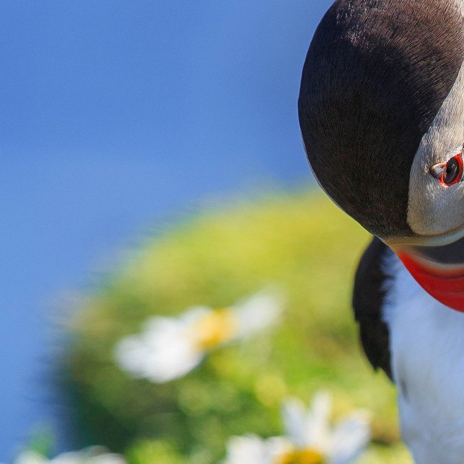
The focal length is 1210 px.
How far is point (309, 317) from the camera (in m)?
0.388
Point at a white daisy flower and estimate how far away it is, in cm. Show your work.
Location: (194, 336)
Opposite edges: (120, 364), (282, 301)
Size in pixels = √((282 - 120)² + (364 - 301)²) = 174 px
Physical size ≈ 4.6 cm
Depth = focal length × physical size / size in pixels = 1210 × 4.6 / 174 = 32.0 cm
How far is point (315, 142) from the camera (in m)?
0.190
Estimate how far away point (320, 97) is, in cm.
18.6
